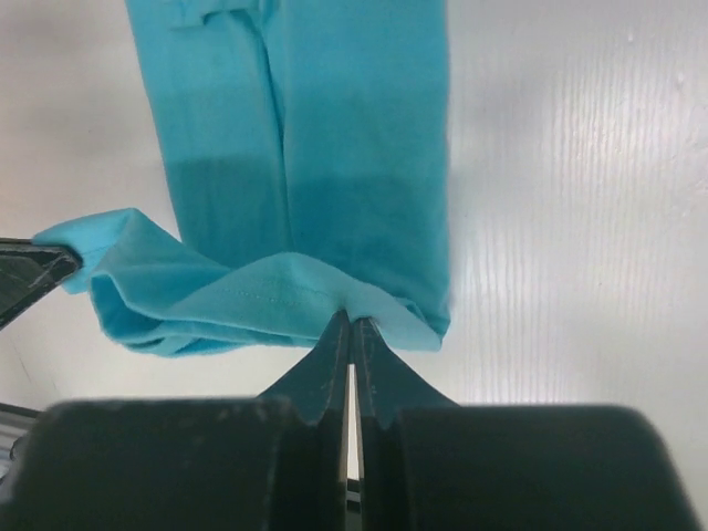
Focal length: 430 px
distance from camera to the point at (222,214) (cm) = 31.1
depth to the point at (610,50) (cm) = 21.5
the point at (631,52) distance from lens (cm) = 21.3
the point at (339,312) z distance from camera (cm) = 14.4
the point at (607,291) depth (cm) = 25.4
